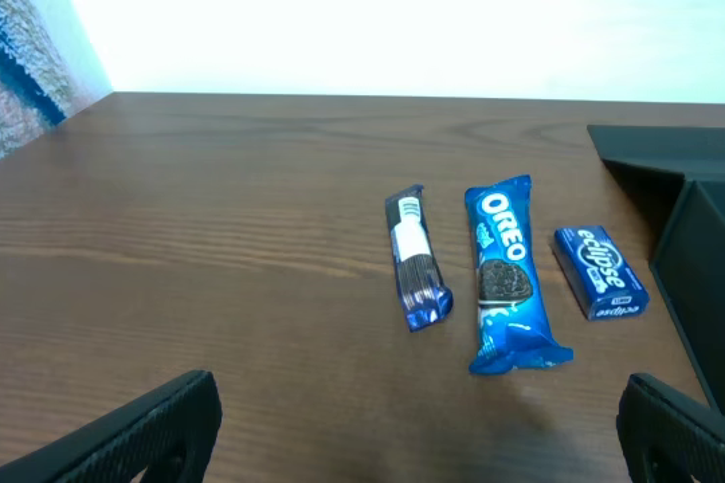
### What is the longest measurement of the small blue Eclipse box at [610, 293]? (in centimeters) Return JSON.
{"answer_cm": 7.8}

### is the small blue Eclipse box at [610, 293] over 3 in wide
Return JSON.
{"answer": false}

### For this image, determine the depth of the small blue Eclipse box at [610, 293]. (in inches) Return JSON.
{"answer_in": 11.2}

